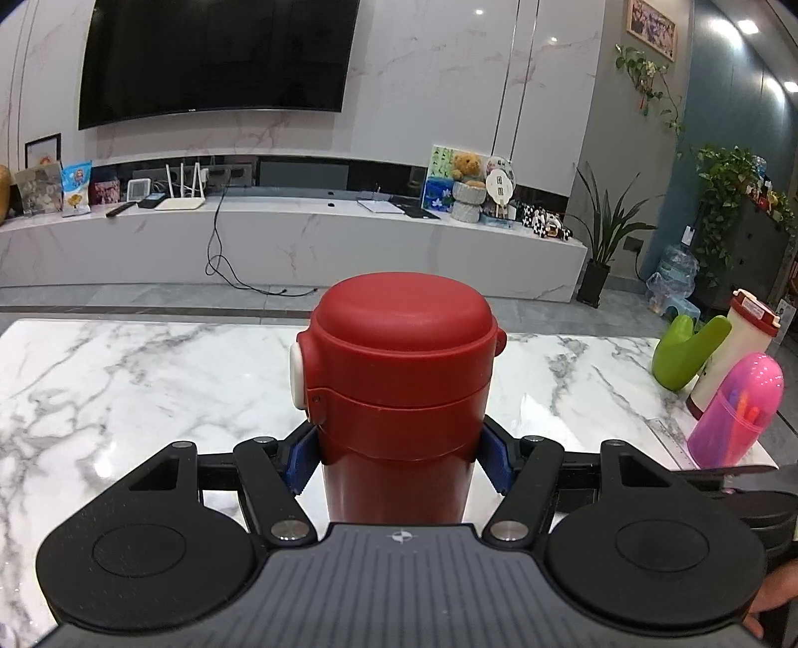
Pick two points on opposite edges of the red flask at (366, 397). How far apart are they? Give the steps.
Real size ≈ 5.6 cm
Edges: (294, 395), (486, 401)
Apparent size = √((486 − 294)² + (401 − 395)²) = 192 px
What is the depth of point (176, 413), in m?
0.298
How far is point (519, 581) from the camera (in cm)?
4.7
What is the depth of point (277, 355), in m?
0.400
